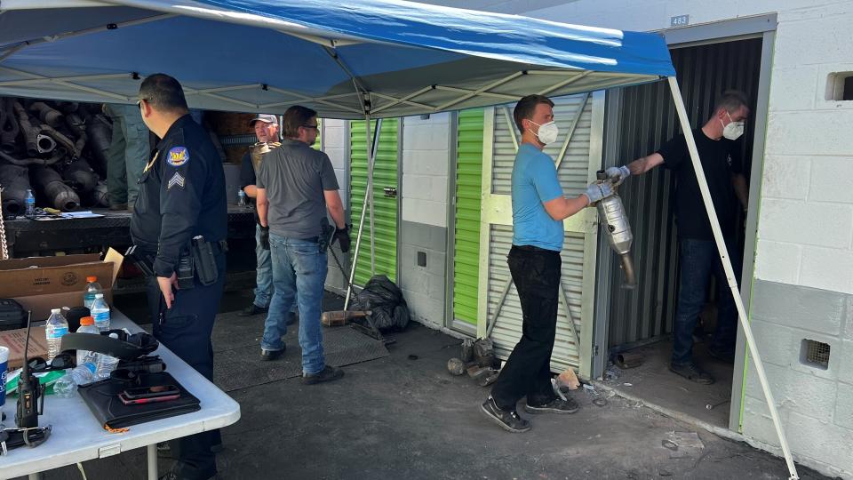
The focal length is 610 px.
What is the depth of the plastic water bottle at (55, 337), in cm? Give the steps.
Edge pixels: (51, 309), (55, 356)
True span ≈ 19.5 cm
Apparent span = √((55 − 51)² + (356 − 309)²) = 47 px
Depth = focal length × true span / apparent span = 610 × 19.5 / 47 = 253.1 cm
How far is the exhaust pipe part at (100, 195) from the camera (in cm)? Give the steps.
Edge pixels: (100, 180), (100, 207)
True span ≈ 34.0 cm
Apparent span = 207 − 180 = 27 px
Depth = focal length × true span / apparent span = 610 × 34.0 / 27 = 768.1 cm
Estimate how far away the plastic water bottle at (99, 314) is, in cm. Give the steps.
Edge pixels: (95, 296), (109, 328)
True span ≈ 16.2 cm
Apparent span = √((109 − 95)² + (328 − 296)²) = 35 px
Depth = focal length × true span / apparent span = 610 × 16.2 / 35 = 282.3 cm
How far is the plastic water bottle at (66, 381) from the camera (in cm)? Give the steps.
Edge pixels: (67, 369), (67, 397)
True span ≈ 9.9 cm
Apparent span = 397 − 369 = 28 px
Depth = focal length × true span / apparent span = 610 × 9.9 / 28 = 215.7 cm
